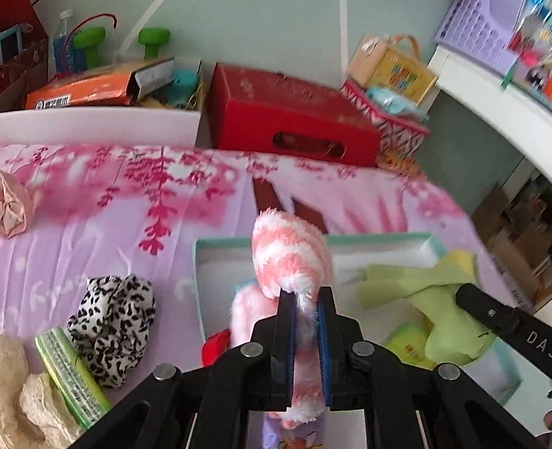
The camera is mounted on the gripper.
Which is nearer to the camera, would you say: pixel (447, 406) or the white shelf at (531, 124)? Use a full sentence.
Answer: Measured from the camera, the closer of pixel (447, 406) and the white shelf at (531, 124) is pixel (447, 406).
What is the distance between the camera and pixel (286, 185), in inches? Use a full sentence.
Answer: The camera sees pixel (286, 185) at a depth of 14.1 inches.
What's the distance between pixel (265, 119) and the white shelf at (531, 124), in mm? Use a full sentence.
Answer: Taking depth into account, pixel (265, 119) and the white shelf at (531, 124) are 552 millimeters apart.
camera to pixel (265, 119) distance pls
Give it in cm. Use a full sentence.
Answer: The camera sees pixel (265, 119) at a depth of 44.5 centimeters.
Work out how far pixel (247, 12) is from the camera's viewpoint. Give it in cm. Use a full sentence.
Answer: From where the picture was taken, pixel (247, 12) is about 50.3 centimeters away.
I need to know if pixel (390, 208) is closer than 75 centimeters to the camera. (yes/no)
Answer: yes
